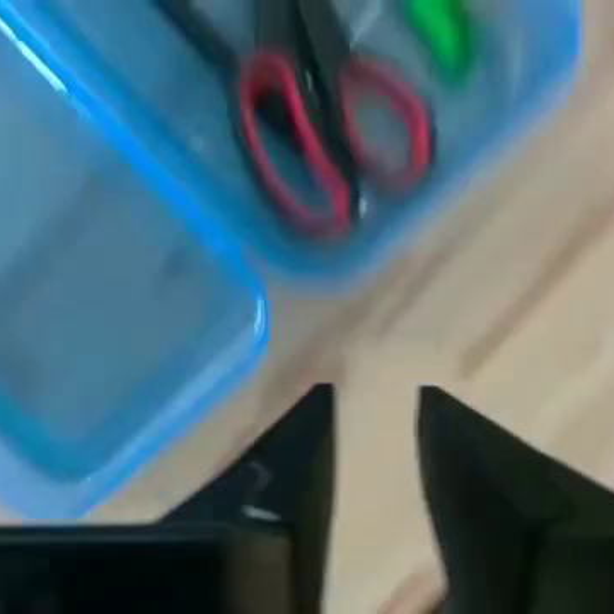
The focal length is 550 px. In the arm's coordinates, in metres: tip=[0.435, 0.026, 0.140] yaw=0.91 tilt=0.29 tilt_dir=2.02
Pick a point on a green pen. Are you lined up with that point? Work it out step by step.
Green pen: at (449, 57)
Spot straight below the gripper: (311, 330)
Offset right in the picture: about 0.056 m
Offset up in the picture: about 0.113 m
Picture right, in the arm's axes = (cos(yaw), sin(yaw)) = (cos(0.91), sin(0.91)) = (0.614, 0.790)
Picture up, in the arm's axes = (-sin(yaw), cos(yaw)) = (-0.790, 0.614)
Move = offset right * picture right + offset up * picture up = 0.056 * (0.614, 0.790) + 0.113 * (-0.790, 0.614) = (-0.055, 0.114) m
Target = tip + move = (0.435, 0.026) + (-0.055, 0.114) = (0.380, 0.140) m
Length of the move = sqrt((-0.055)^2 + 0.114^2) = 0.127 m
Lined up (within 0.02 m)? 0.127 >= 0.02, so no
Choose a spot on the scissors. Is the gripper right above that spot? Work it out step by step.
Scissors: at (301, 82)
Spot straight below the gripper: (311, 330)
Offset right in the picture: about -0.006 m
Offset up in the picture: about 0.098 m
Picture right, in the arm's axes = (cos(yaw), sin(yaw)) = (cos(0.91), sin(0.91)) = (0.614, 0.790)
Picture up, in the arm's axes = (-sin(yaw), cos(yaw)) = (-0.790, 0.614)
Move = offset right * picture right + offset up * picture up = -0.006 * (0.614, 0.790) + 0.098 * (-0.790, 0.614) = (-0.081, 0.055) m
Target = tip + move = (0.435, 0.026) + (-0.081, 0.055) = (0.354, 0.081) m
Length of the move = sqrt((-0.081)^2 + 0.055^2) = 0.098 m
Lined up (within 0.02 m)? 0.098 >= 0.02, so no
